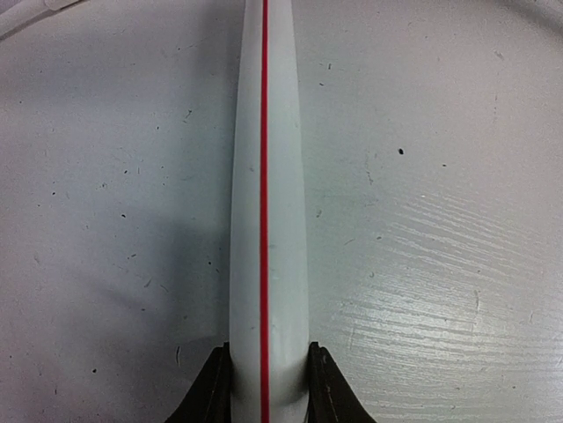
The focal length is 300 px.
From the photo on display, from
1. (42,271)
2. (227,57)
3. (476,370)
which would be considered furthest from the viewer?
(227,57)

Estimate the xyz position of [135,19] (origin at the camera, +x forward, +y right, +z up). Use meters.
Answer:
(0.173, -0.101, 0.135)

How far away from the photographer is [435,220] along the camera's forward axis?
107 mm

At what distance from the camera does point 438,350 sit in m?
0.091

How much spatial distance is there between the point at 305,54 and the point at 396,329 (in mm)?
134

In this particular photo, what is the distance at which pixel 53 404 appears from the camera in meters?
0.093

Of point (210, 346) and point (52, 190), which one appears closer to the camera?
point (210, 346)

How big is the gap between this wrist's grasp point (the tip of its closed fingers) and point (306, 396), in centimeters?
1.7

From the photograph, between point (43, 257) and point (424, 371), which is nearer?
point (424, 371)

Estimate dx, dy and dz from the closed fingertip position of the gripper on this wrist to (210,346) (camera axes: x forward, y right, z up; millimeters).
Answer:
(6, -23, 1)

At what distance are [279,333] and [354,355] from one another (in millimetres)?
29

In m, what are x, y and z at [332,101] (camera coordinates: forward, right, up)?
(0.129, 0.026, 0.047)

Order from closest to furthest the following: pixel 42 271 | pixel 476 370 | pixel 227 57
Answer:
pixel 476 370 < pixel 42 271 < pixel 227 57

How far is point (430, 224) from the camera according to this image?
107 mm

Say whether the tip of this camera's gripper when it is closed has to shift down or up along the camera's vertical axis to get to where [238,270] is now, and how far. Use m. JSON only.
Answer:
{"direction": "up", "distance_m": 0.029}

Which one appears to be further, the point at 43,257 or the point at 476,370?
the point at 43,257

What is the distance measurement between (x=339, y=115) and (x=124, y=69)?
13.0cm

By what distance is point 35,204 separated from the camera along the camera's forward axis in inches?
5.07

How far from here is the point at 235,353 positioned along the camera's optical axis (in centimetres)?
9.2

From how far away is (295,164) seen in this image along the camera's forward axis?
0.118 meters

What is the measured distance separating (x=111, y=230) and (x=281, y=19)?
0.139 meters

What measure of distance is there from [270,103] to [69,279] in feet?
0.401

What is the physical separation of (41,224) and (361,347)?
0.526 ft

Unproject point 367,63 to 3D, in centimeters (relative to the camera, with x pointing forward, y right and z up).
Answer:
(13.6, 4.7, 7.3)

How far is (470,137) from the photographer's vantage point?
0.117m

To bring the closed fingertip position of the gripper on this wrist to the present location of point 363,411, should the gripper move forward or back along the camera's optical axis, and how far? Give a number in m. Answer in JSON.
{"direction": "back", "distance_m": 0.034}

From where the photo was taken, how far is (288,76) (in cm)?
13.3
